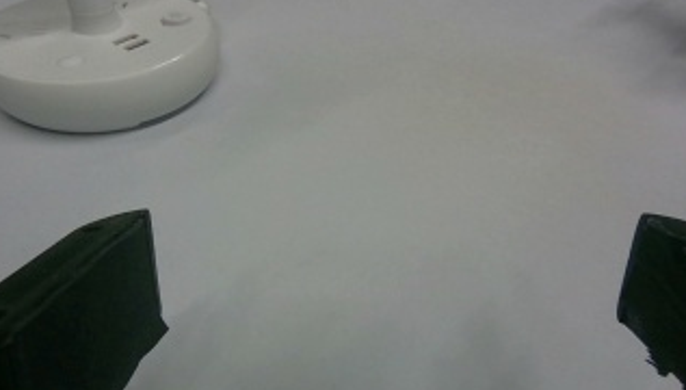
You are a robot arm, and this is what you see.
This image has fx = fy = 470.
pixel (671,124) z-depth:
27.2 cm
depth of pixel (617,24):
37.3 cm
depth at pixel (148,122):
23.9 cm
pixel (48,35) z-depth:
23.5 cm
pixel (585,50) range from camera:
33.5 cm
